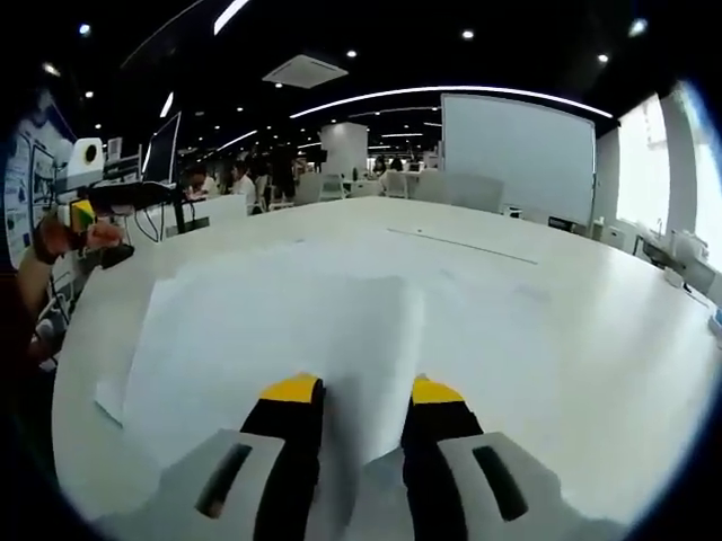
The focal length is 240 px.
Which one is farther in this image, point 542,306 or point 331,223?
point 331,223

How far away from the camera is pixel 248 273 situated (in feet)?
0.905

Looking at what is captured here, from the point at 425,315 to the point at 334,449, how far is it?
0.140 m

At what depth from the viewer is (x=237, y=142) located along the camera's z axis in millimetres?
4852

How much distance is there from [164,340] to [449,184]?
117.4 centimetres

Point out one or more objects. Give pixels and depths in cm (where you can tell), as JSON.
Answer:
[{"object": "white table", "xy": [587, 338]}, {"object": "papers", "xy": [282, 327], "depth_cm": 17.8}]

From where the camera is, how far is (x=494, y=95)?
2.905m

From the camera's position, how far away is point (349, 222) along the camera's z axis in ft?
1.814

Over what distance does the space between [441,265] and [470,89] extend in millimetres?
4337

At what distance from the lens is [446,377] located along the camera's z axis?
131 millimetres

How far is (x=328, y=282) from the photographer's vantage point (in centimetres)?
25.6

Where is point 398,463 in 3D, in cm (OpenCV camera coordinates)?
(1.5, 8.0, 7.5)

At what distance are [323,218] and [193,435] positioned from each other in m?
0.579

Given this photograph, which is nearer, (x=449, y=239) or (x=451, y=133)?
(x=449, y=239)

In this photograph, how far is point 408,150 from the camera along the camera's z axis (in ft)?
14.351

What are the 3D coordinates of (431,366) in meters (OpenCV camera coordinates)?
(0.045, 0.061, 0.141)

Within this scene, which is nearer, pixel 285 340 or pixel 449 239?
pixel 285 340

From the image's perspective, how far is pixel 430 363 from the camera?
0.144 metres
